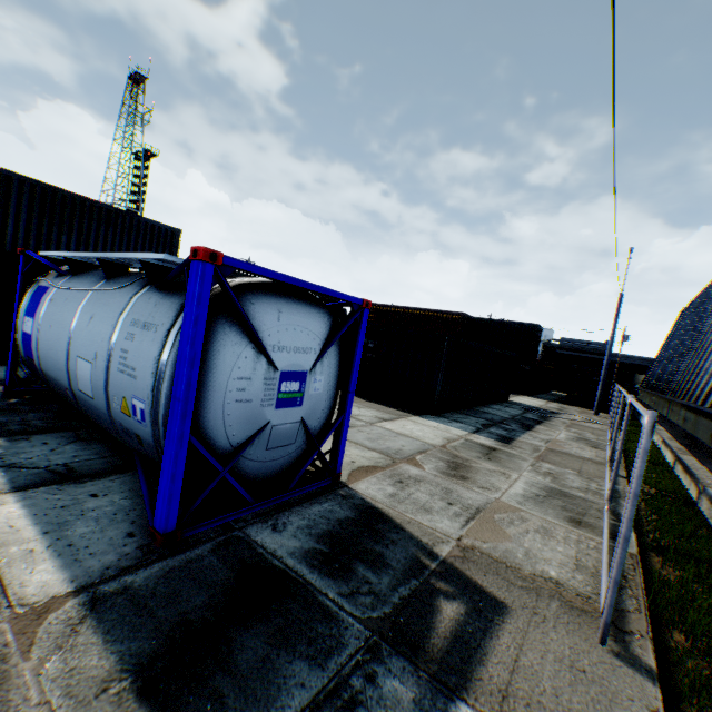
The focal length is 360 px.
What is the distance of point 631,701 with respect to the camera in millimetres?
2771

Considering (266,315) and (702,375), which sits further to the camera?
(702,375)

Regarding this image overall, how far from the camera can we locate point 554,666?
2969 mm

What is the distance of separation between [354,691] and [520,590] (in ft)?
7.58

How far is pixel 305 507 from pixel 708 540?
7.16 meters

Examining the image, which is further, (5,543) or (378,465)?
(378,465)

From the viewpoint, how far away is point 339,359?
18.8 feet

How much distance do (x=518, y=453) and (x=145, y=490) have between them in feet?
29.6

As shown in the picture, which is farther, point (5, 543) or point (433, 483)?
point (433, 483)

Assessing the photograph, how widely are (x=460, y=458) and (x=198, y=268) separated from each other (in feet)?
23.2

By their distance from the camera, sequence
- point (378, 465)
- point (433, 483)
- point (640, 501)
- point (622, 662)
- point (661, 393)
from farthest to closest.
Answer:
point (661, 393) > point (640, 501) > point (378, 465) > point (433, 483) > point (622, 662)

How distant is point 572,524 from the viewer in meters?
5.81

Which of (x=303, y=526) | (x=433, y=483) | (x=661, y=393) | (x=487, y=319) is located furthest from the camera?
(x=487, y=319)

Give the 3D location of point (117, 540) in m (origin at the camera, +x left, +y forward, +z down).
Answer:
(2.40, 3.58, 1.85)

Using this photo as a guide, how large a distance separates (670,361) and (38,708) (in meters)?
35.4

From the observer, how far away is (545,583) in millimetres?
4094

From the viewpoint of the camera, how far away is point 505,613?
11.5 ft

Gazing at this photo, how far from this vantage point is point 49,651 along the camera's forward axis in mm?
2389

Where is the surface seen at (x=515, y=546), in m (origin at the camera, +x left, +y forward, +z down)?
(-2.15, 4.80, 2.57)

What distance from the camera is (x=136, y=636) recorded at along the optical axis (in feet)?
8.52

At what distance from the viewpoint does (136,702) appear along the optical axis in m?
2.18

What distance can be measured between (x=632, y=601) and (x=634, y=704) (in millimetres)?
1632

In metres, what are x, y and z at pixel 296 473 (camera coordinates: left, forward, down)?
(0.87, 5.20, 1.71)
